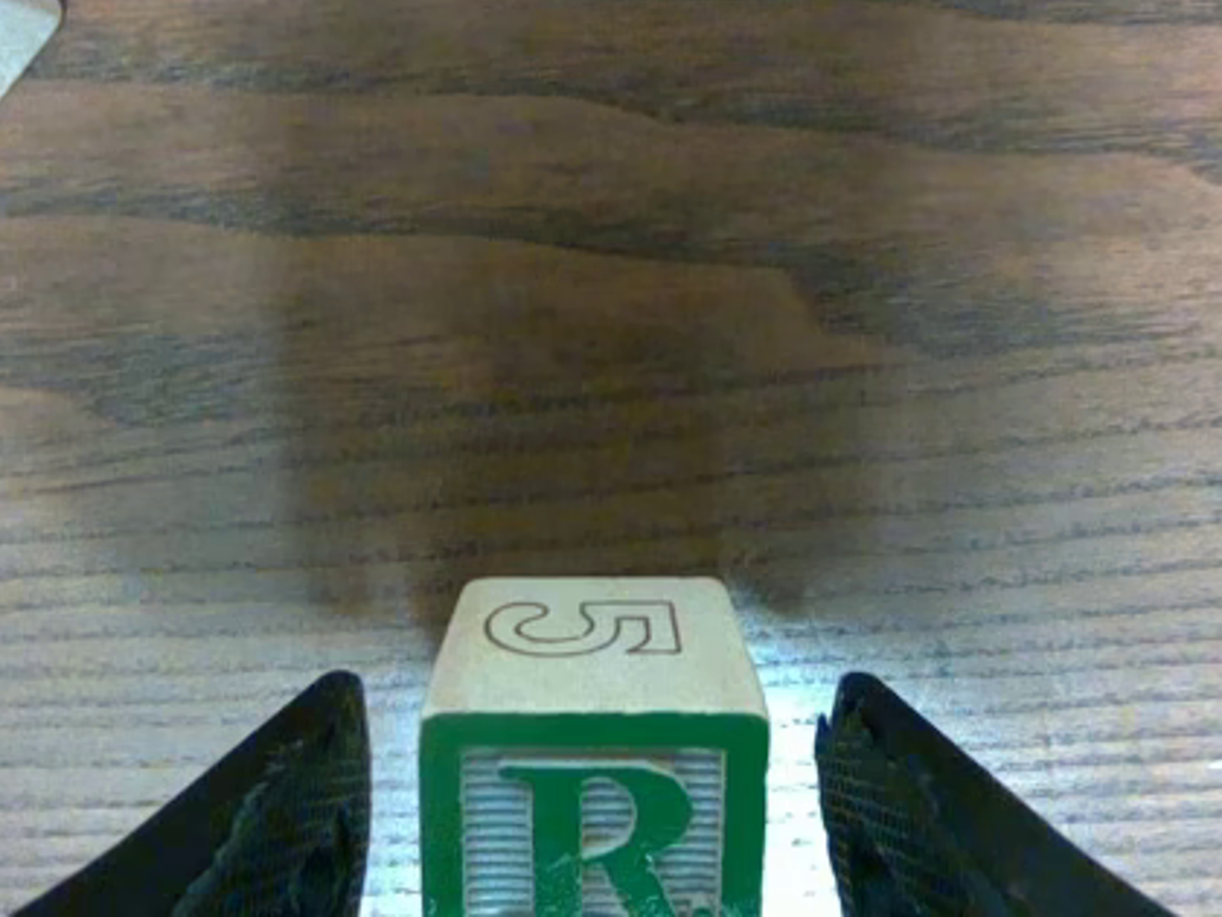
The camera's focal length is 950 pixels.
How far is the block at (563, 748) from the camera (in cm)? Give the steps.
Real size ≈ 2.8 cm
Edge pixels: (420, 748), (766, 748)
Apparent size = 766 − 420 = 346 px
Distance = focal length × real size ÷ apparent size = 950 × 2.8 ÷ 346 = 7.7 cm
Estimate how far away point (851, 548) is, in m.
0.107
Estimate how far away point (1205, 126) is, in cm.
9.9
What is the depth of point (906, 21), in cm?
9.7
